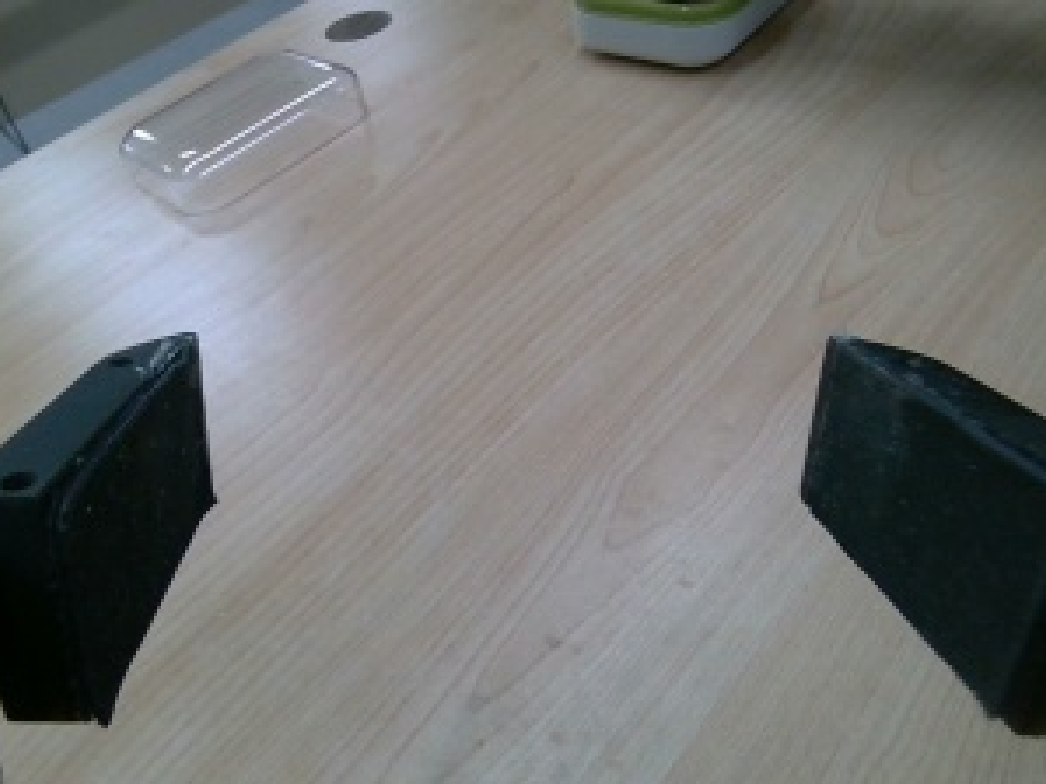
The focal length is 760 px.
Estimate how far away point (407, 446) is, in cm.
27.1
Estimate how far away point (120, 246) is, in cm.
41.1
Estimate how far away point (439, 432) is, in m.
0.272
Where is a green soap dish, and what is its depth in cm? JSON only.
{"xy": [669, 33], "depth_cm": 38.1}
